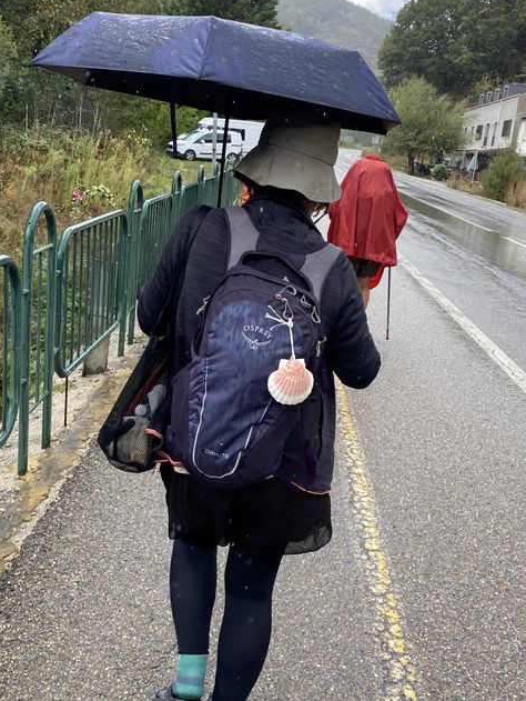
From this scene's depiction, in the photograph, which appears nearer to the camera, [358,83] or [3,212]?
[358,83]

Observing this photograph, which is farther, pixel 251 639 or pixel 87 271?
pixel 87 271

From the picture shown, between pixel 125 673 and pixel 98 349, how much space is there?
11.2 ft

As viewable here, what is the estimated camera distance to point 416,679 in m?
2.62

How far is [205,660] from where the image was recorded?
222 cm

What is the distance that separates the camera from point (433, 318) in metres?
8.68

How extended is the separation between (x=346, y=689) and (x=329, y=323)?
1454 millimetres

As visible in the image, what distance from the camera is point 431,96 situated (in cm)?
6986

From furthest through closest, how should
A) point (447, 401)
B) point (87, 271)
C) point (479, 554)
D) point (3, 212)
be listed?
1. point (3, 212)
2. point (447, 401)
3. point (87, 271)
4. point (479, 554)

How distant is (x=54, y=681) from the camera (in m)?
2.41

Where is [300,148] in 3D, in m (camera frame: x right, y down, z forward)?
(0.10, -0.55, 1.94)

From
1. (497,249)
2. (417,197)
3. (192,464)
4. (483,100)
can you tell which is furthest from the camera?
(483,100)

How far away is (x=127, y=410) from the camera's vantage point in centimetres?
205

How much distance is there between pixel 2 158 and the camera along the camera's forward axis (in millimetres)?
13403

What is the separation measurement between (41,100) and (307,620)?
1757 centimetres

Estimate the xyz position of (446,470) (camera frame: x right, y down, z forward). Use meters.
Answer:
(1.17, 0.77, 4.50)

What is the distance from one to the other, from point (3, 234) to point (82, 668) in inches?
296

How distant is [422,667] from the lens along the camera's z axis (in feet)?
8.83

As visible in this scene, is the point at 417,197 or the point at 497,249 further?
the point at 417,197

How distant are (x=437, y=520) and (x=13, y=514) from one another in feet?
7.31

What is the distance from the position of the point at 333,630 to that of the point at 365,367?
53.7 inches

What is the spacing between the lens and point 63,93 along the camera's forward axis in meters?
18.7

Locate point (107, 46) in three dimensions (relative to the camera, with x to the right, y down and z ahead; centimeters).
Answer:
(-46, -89, 208)
